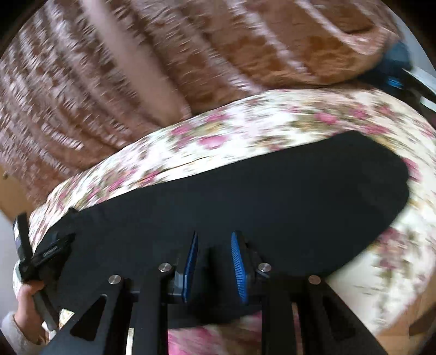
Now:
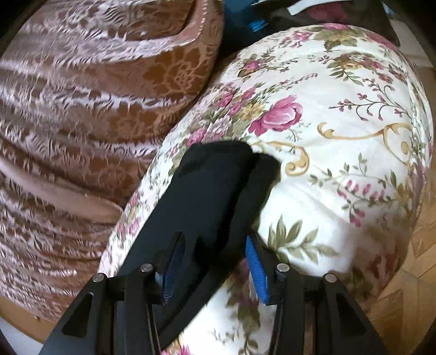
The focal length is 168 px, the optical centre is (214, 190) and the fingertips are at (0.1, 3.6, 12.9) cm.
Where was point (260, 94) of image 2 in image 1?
[393, 140]
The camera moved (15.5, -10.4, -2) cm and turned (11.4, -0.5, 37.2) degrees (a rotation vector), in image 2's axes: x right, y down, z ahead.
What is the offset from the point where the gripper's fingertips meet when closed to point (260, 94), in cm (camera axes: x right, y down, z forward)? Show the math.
Same point in image 1: (393, 140)
Lens distortion: too large to triangulate
Estimated depth ≈ 21.4 cm
Right of the camera ≈ 6.9 cm
Down from the camera ≈ -14.2 cm
From the fingertips = (right, down, depth) - fingertips = (6.9, -14.2, 21.4) - (0.1, 3.6, 12.9) = (6.8, -17.8, 8.5) cm
Between the fingers? no
